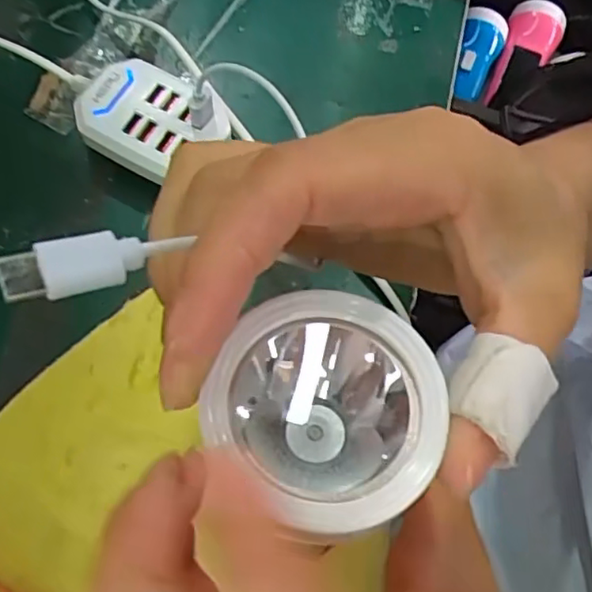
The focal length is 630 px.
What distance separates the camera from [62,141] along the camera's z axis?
33.3 centimetres

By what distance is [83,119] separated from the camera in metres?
0.31

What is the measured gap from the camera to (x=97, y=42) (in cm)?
35.9

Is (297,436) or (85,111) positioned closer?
(297,436)

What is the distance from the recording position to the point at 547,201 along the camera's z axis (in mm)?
161

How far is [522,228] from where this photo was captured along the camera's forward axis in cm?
15.2

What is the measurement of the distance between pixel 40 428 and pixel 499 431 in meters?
0.22

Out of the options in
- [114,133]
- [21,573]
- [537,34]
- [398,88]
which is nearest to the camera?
[21,573]

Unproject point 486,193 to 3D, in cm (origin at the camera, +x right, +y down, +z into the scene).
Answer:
(4.3, -2.3, 14.5)

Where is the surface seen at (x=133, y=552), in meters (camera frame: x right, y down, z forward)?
(-0.031, 0.049, 0.121)

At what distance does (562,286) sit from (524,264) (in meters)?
0.01

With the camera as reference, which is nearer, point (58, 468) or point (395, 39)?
point (58, 468)

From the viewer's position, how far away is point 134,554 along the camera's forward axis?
4.73 inches

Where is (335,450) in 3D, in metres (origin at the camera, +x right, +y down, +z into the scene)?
(0.010, 0.038, 0.157)

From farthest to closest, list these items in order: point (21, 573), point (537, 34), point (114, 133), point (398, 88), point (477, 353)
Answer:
point (537, 34), point (398, 88), point (114, 133), point (21, 573), point (477, 353)

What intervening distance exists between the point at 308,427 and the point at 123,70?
0.774 feet

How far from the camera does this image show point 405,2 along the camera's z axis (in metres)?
0.38

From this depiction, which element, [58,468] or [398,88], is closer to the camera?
[58,468]

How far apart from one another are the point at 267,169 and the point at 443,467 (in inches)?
2.75

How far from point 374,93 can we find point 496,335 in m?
0.26

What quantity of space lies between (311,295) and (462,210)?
39mm

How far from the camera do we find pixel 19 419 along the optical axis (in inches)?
11.05

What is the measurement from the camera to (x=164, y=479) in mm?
133
